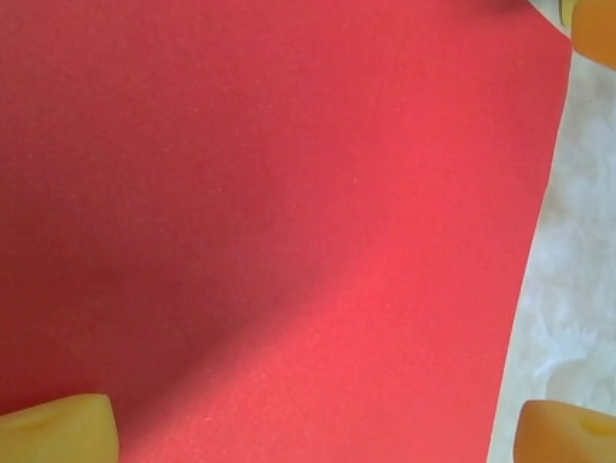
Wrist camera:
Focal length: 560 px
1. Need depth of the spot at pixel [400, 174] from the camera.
approx. 6in
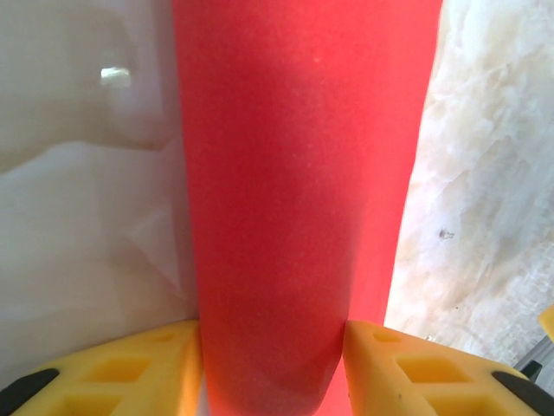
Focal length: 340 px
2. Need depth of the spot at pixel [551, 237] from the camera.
approx. 10in
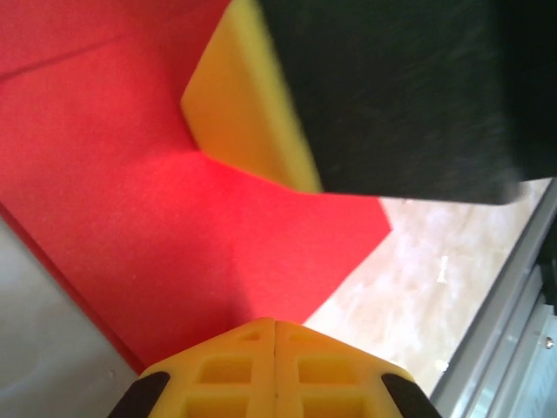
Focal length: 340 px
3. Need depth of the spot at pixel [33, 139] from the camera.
approx. 3in
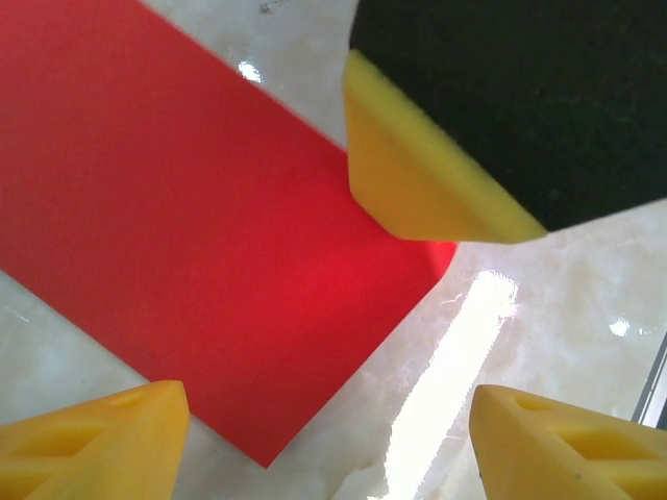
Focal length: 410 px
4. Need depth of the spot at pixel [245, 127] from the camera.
approx. 6in
